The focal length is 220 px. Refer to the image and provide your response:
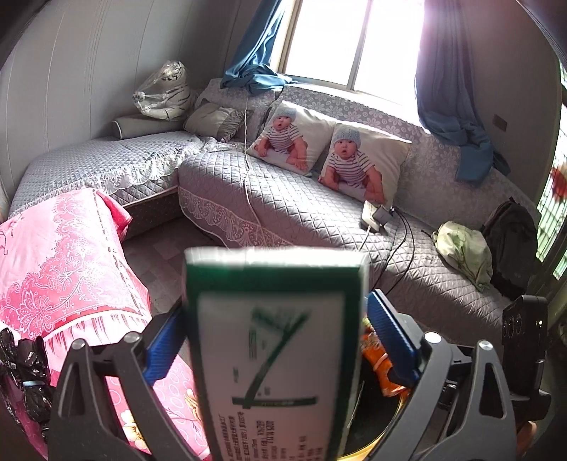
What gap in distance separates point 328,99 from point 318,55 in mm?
746

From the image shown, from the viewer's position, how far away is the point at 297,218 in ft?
2.244

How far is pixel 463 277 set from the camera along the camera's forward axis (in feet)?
1.917

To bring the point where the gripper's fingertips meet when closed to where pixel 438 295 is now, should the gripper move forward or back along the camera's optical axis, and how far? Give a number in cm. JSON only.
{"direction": "forward", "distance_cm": 38.4}

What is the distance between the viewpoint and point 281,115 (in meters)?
1.104

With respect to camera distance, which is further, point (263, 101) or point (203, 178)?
point (263, 101)

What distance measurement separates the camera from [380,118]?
101.8cm

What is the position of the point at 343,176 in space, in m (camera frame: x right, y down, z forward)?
(0.277, -0.251, 0.959)

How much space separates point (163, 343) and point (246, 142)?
1305 mm

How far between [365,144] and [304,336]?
1014mm

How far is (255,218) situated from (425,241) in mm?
682

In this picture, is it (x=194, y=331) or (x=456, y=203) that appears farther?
(x=456, y=203)

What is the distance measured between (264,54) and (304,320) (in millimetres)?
1950

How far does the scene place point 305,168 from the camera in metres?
1.047

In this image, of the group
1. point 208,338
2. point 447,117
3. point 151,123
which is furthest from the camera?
point 151,123

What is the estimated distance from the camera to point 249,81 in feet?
4.236

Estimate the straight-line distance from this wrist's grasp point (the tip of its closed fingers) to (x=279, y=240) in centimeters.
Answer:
59.8

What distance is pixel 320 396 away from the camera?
0.079 m

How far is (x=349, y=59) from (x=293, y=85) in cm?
59.7

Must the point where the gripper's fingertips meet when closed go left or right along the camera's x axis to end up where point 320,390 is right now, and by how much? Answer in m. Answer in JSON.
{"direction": "right", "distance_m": 0.017}

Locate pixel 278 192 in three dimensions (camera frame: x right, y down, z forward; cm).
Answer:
(-1.8, -13.9, 78.7)

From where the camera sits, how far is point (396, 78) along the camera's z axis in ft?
3.844

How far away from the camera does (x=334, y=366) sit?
0.082m

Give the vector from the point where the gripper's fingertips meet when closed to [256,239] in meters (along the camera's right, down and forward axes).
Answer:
(-0.095, -0.002, 0.646)

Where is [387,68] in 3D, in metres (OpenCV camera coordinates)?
(0.787, -1.226, 1.168)

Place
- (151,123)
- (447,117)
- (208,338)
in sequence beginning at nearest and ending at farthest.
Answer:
1. (208,338)
2. (447,117)
3. (151,123)
